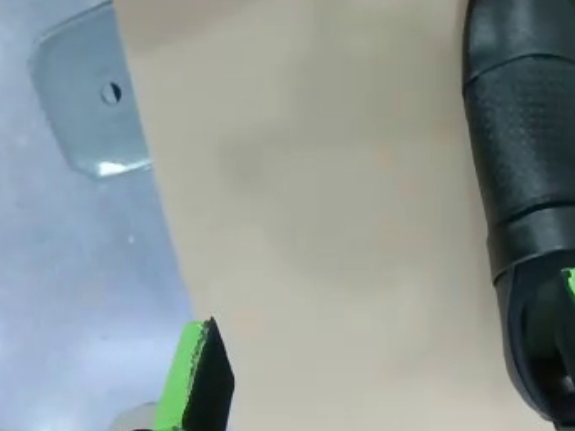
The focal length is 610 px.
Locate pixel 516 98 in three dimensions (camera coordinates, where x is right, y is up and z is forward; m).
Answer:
(0.116, 0.058, 0.289)

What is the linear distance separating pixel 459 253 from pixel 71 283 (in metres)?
1.408

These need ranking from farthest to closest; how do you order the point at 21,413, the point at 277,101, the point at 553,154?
the point at 21,413 → the point at 277,101 → the point at 553,154

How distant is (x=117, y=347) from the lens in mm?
1645

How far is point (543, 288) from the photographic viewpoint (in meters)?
0.279

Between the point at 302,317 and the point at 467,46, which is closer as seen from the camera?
the point at 467,46

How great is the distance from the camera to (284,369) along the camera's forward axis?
17.02 inches

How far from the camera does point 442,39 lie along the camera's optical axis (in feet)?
1.061

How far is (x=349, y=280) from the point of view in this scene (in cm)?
39.3

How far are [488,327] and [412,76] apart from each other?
0.175 metres

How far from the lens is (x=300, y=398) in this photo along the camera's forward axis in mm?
440

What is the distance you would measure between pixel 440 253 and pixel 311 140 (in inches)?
4.25

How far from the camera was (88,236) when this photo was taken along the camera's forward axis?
1513 millimetres

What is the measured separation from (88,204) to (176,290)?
31.0 cm

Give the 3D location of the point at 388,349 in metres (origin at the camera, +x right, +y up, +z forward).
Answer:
(0.069, -0.093, 0.408)

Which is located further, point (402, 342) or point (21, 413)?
point (21, 413)

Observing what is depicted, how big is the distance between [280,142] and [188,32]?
3.43 inches

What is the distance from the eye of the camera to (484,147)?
30.4cm

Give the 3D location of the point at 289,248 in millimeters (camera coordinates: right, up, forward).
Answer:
(1, -21, 392)

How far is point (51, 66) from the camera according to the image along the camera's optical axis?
3.025 ft

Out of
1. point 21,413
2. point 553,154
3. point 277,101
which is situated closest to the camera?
point 553,154

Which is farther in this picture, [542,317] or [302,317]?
[302,317]

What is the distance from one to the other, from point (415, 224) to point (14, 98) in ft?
4.300
